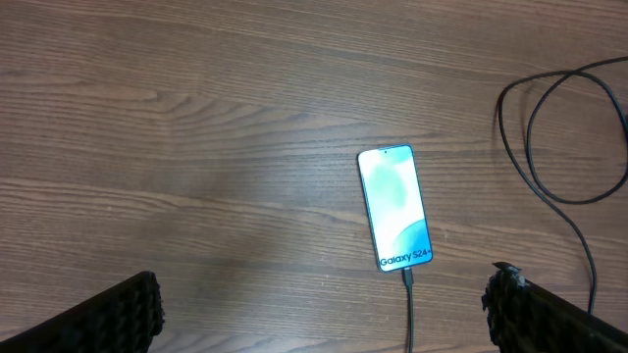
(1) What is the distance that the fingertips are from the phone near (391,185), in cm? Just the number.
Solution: 33.5
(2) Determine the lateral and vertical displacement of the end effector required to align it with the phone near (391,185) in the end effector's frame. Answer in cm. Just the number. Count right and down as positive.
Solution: [9.9, 12.0]
